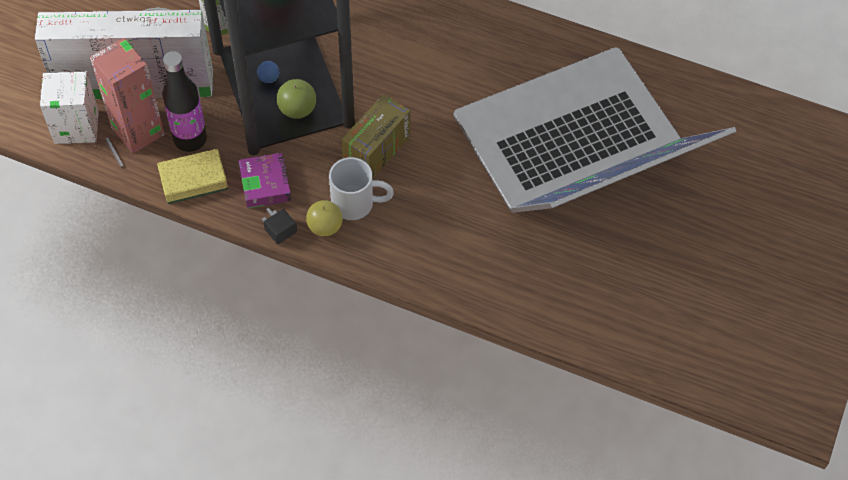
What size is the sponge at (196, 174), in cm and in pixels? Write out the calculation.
Real size ≈ 10.6 cm
Endpoints: (162, 183), (222, 169)
Size in pixels = √((222 − 162)² + (183 − 169)²) = 62 px
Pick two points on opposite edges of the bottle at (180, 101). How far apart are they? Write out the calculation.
Real size ≈ 5.7 cm
Endpoints: (165, 105), (198, 97)
Size in pixels = √((198 − 165)² + (105 − 97)²) = 34 px
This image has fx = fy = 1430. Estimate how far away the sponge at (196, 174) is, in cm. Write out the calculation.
Depth = focal length × real size / size in pixels = 1430 × 10.6 / 62 = 244.5 cm
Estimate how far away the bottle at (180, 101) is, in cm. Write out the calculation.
Depth = focal length × real size / size in pixels = 1430 × 5.7 / 34 = 239.7 cm
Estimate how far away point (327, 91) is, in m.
2.598
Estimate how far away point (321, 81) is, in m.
2.609
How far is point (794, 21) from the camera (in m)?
3.497
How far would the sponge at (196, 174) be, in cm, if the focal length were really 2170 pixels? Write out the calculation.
Depth = focal length × real size / size in pixels = 2170 × 10.6 / 62 = 371.0 cm
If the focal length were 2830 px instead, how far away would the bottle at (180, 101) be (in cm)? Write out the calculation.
Depth = focal length × real size / size in pixels = 2830 × 5.7 / 34 = 474.4 cm
